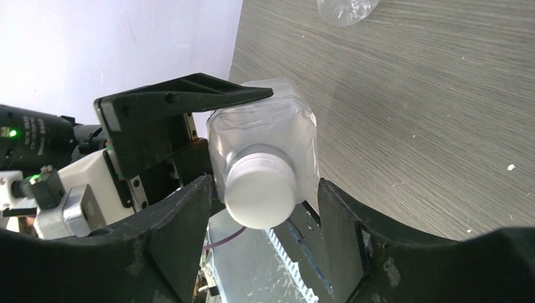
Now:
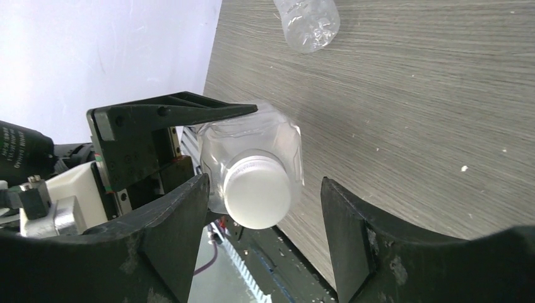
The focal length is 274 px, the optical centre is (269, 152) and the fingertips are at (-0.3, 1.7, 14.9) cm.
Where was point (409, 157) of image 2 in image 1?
[449, 148]
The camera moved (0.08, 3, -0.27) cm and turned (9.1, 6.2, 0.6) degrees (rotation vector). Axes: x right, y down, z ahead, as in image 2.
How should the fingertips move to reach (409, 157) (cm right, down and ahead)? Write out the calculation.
In image 1: (449, 148)
Lens distortion: small
Without the rotation = (449, 148) rotated by (-9.1, -6.2, -0.6) degrees = (411, 189)
Parallax in y = 189 - 157 = 32 px
Pixels from centre = 189 - 152 = 37 px
Depth = (focal length * move down - pixels from centre * move ahead) / parallax = (274 * 3 - 37 * (-0.27)) / 32 = (822 - (-9.99)) / 32 = 831.99 / 32 = 26.0 cm
Right of the camera ≈ 13.5 cm
Down from the camera ≈ 0.5 cm
Offset = (right, down, depth) - fingertips = (13.5, 0.5, 26.0) - (-0.3, 1.7, 14.9) = (13.8, -1.2, 11.1) cm
Between the fingers? no
